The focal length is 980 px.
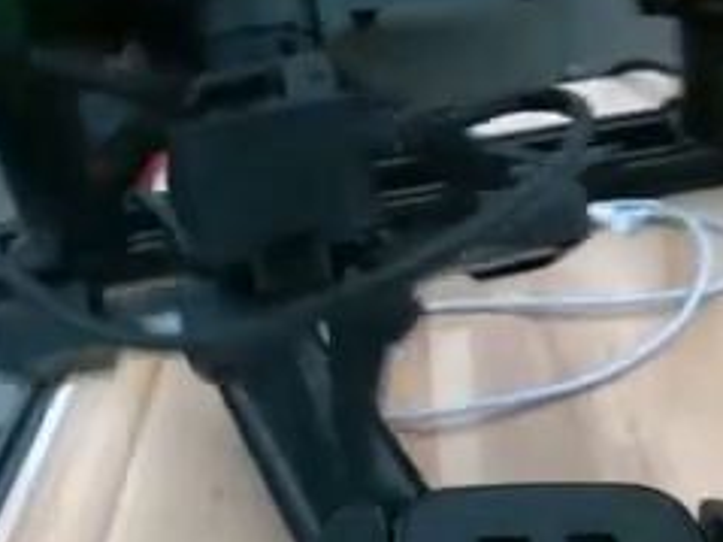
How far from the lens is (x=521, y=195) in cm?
27.5

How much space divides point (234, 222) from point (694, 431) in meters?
0.210

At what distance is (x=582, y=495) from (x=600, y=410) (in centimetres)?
30.0

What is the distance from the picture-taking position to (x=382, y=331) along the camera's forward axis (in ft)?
0.966

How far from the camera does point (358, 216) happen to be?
249 mm

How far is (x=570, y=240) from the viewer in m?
0.299

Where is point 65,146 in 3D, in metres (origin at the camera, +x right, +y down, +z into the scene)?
(-0.153, -0.063, 0.530)

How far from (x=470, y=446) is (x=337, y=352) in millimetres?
115

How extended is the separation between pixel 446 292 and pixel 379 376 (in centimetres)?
19.8

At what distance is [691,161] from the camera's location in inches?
20.44

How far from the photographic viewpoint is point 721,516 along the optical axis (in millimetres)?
93

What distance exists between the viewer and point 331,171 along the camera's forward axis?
0.248 metres

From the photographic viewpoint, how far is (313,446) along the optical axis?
295 millimetres

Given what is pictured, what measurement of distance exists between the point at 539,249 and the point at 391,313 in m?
0.049

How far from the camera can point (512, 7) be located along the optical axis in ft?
10.495

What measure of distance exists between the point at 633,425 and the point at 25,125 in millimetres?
343

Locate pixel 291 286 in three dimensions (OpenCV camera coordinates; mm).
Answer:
(-18, 5, 259)

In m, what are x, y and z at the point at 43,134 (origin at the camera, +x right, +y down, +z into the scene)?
(-0.163, -0.069, 0.526)
